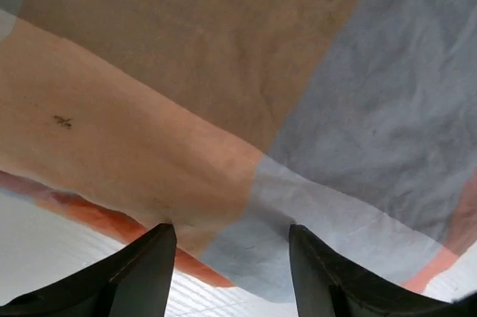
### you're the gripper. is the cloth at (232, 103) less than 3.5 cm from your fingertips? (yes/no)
no

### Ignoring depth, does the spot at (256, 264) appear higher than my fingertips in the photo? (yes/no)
no

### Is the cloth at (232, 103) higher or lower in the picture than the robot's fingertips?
higher

